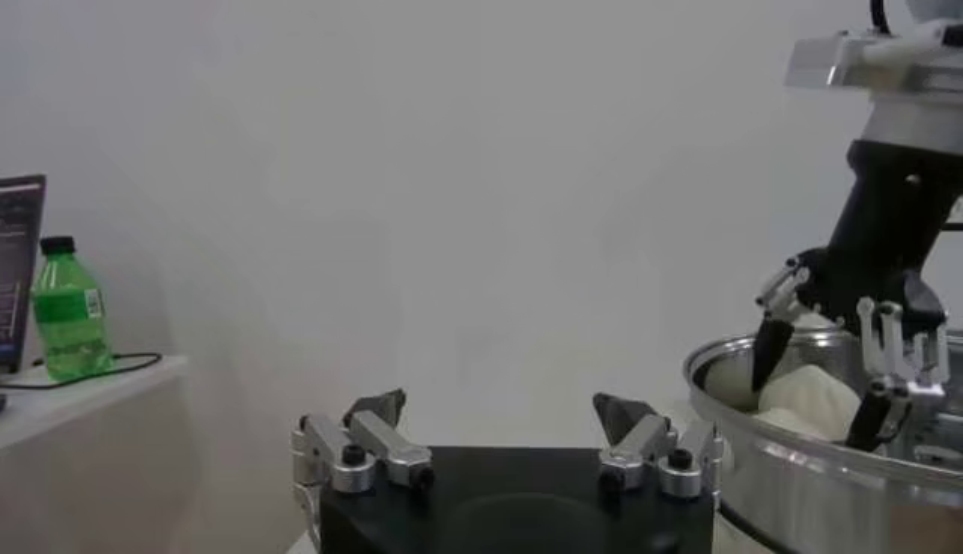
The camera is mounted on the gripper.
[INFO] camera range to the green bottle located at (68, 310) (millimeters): 571
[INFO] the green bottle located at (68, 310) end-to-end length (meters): 0.166
